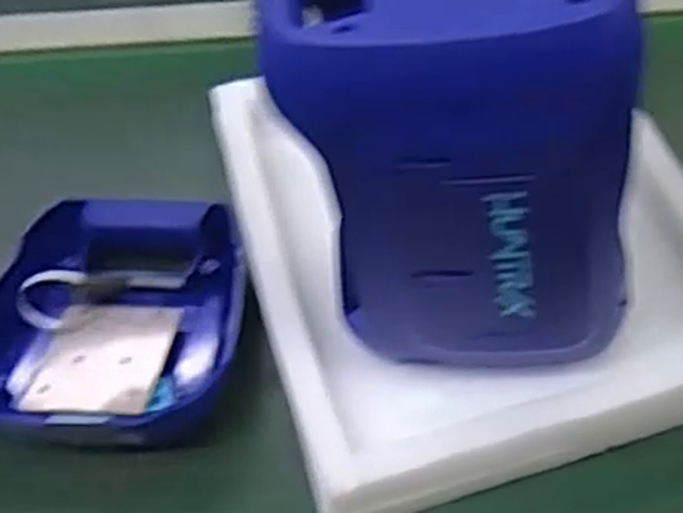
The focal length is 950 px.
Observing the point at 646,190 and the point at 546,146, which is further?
the point at 646,190

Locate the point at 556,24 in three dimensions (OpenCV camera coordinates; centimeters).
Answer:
(9.2, -9.8, 39.8)

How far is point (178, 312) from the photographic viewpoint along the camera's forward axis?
633mm

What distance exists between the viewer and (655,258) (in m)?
0.59

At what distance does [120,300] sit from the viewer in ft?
2.14

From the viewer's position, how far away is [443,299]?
19.66 inches

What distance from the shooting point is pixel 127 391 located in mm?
591

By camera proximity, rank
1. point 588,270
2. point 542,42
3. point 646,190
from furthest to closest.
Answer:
point 646,190 > point 588,270 > point 542,42

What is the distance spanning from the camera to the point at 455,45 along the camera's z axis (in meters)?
0.41

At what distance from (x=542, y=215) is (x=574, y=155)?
0.118 ft

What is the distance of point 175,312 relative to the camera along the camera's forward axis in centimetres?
63.2

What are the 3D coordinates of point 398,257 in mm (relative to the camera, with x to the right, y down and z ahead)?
(30, 0, 487)

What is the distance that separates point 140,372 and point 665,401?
0.32 m

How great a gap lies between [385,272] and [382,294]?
0.02 meters

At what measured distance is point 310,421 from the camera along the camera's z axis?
0.54m

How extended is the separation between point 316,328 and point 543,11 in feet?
0.87

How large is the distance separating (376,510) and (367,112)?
0.728ft

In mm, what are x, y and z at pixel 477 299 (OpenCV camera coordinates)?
(72, 22, 495)

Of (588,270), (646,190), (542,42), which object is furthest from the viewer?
(646,190)

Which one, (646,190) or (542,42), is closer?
(542,42)

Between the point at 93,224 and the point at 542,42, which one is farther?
the point at 93,224

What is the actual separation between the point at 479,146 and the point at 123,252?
324mm

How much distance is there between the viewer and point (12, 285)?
2.097ft
